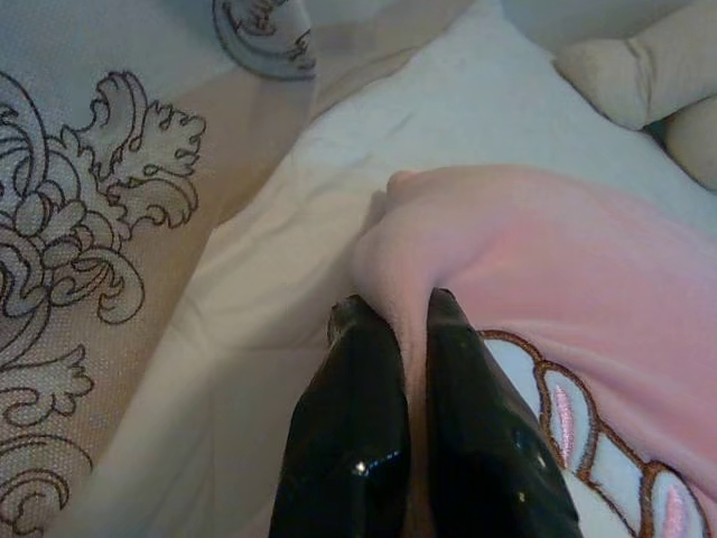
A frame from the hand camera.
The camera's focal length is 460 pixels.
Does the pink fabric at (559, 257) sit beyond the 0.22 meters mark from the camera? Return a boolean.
False
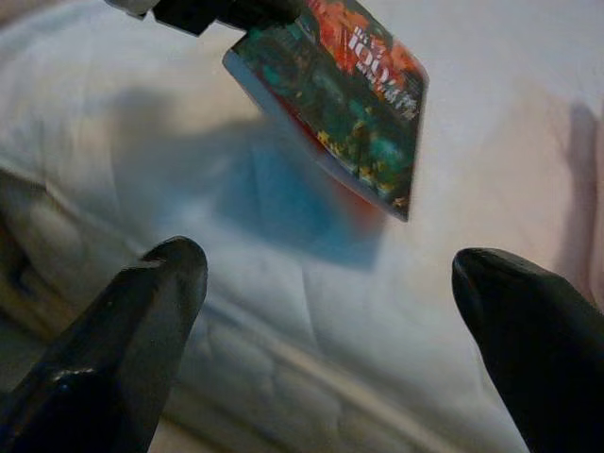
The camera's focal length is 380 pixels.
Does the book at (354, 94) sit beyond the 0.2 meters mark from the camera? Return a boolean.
True
